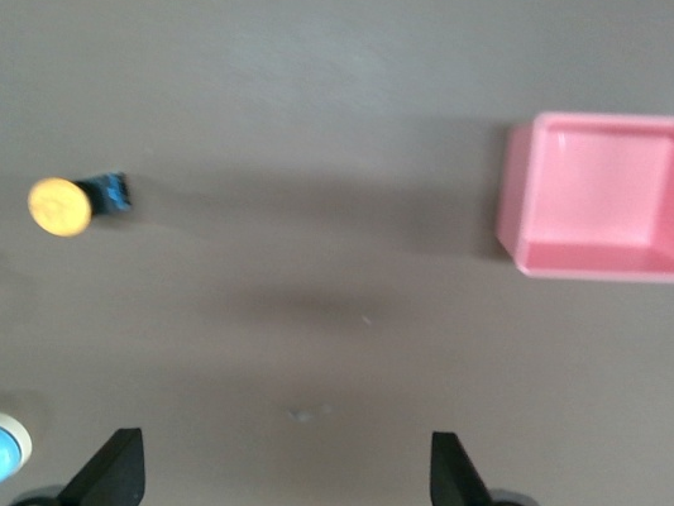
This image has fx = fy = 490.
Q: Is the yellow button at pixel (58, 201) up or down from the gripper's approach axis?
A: up
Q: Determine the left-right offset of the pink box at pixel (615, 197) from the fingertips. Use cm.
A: 25.3 centimetres to the right
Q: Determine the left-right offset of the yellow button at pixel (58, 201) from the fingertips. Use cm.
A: 16.5 centimetres to the left
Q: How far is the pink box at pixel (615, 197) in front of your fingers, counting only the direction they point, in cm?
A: ~24.6 centimetres
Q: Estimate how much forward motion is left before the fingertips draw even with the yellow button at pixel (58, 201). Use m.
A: ~0.174 metres
